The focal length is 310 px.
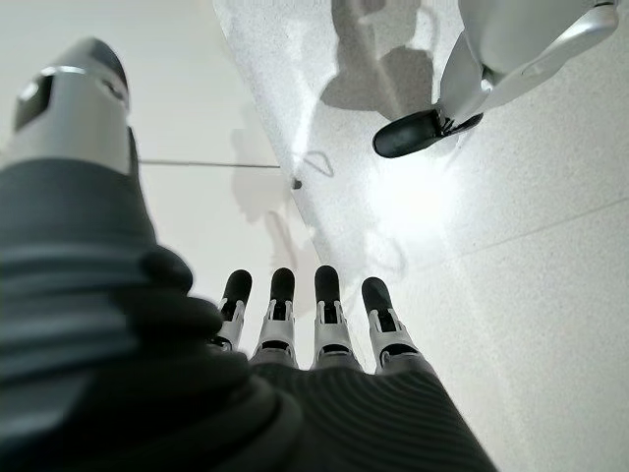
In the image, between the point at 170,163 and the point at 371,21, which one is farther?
the point at 371,21

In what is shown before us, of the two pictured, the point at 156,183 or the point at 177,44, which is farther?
the point at 177,44

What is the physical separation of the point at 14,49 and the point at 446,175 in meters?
0.57

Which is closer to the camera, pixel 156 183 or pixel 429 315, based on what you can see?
pixel 156 183

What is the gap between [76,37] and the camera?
19.1 cm

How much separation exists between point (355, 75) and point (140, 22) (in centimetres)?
39.5

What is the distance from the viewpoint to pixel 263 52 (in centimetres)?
59.4

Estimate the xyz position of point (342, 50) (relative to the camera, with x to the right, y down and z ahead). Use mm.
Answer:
(88, -303, 562)

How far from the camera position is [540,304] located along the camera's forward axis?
21.63 inches

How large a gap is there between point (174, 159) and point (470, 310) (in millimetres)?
575

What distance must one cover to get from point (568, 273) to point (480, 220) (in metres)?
0.16

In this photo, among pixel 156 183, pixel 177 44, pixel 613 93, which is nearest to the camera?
pixel 156 183

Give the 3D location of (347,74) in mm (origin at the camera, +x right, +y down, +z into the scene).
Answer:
(98, -264, 566)

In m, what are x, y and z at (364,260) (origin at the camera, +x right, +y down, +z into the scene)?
(0.139, 0.080, 0.609)

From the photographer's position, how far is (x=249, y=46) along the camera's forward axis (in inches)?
23.54

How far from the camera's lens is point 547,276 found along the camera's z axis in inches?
21.29

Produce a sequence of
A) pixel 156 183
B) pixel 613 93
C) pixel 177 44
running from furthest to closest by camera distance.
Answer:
pixel 613 93 > pixel 177 44 > pixel 156 183

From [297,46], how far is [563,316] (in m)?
0.67

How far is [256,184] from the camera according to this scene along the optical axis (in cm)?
40.4

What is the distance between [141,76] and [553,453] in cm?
86.2

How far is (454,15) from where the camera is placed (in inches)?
20.43

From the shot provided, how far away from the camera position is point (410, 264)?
1.939 feet

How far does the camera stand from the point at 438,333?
0.60 meters
